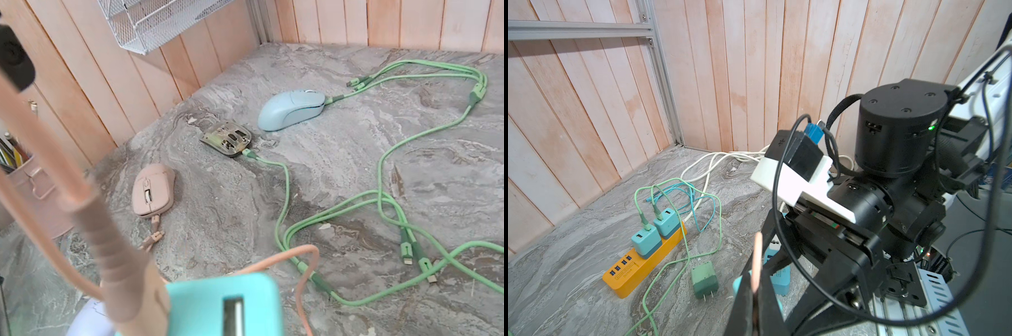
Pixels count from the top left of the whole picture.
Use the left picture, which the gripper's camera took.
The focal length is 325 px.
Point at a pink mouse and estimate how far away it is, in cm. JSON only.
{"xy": [152, 189], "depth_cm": 46.9}
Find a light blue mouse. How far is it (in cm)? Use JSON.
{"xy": [289, 117], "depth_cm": 50.2}
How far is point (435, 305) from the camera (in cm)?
26.4
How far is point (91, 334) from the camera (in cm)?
31.4
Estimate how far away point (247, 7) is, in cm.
78.5
